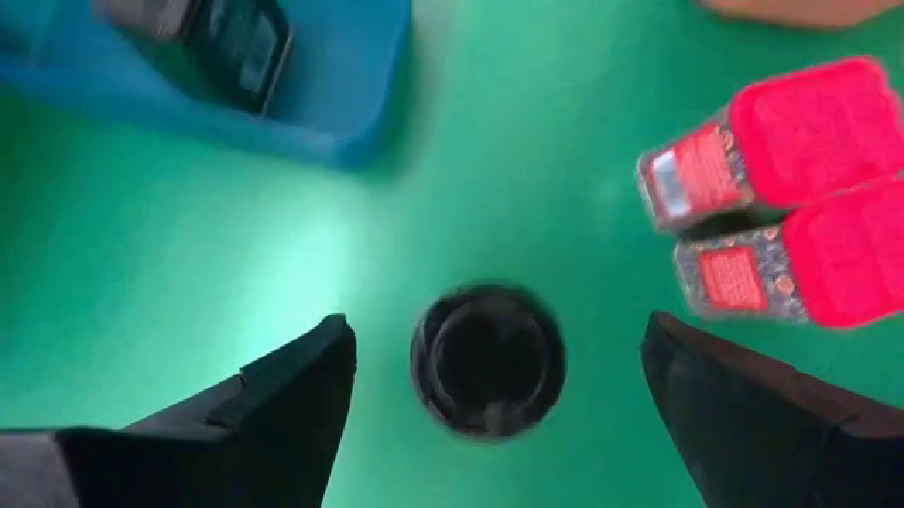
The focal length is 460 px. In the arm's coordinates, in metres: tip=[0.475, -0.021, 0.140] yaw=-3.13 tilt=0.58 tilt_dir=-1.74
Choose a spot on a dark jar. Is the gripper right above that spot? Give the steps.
Dark jar: pixel (486, 359)
Spot straight below the gripper: (488, 340)
Gap right in the image ≈ -0.001 m
Gap up in the image ≈ -0.005 m
Image right, in the arm's axes = (cos(yaw), sin(yaw)) = (cos(-3.13), sin(-3.13)) = (-1.000, -0.012)
Image up, in the arm's axes = (-sin(yaw), cos(yaw)) = (0.012, -1.000)
Move = gap right * image right + gap up * image up = -0.001 * (-1.000, -0.012) + (-0.005) * (0.012, -1.000) = (0.001, 0.005) m
Goal = tip + move = (0.475, -0.021) + (0.001, 0.005) = (0.476, -0.016) m
Distance to move = sqrt(0.001^2 + 0.005^2) = 0.005 m
Lined up (within 0.02 m)? 0.005 < 0.02, so yes
